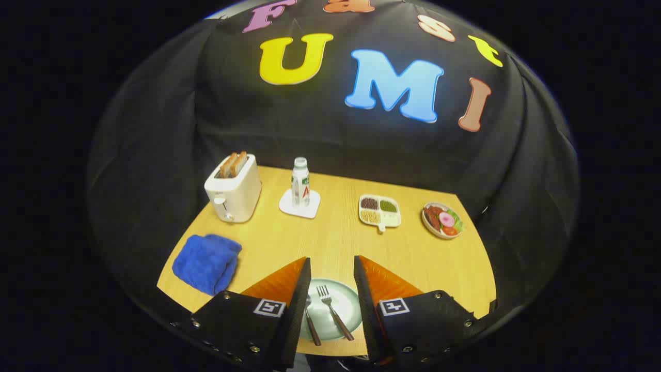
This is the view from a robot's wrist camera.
Which of the spot at x=370, y=266 and the spot at x=409, y=81 is at the greater distance from the camera? spot at x=409, y=81
distance camera the white coaster at x=304, y=209
I need it in cm. Just the number. 50.3
Check whether the distance from the camera to the pale round plate at x=347, y=299 exceeds 60 centimetres. Write 1 for yes and 0 for no. 0
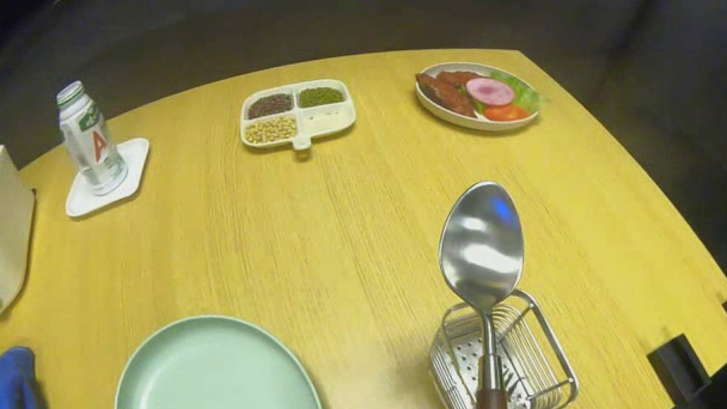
Which of the steel spoon at x=482, y=252 and the spot at x=438, y=99 is at the greater distance from the camera? spot at x=438, y=99
distance camera the spot at x=408, y=123
I need it in cm. Just the number. 58.0
Check whether the distance from the camera to the divided snack dish at x=298, y=113 exceeds 90 centimetres. Write 1 for yes and 0 for no. 0
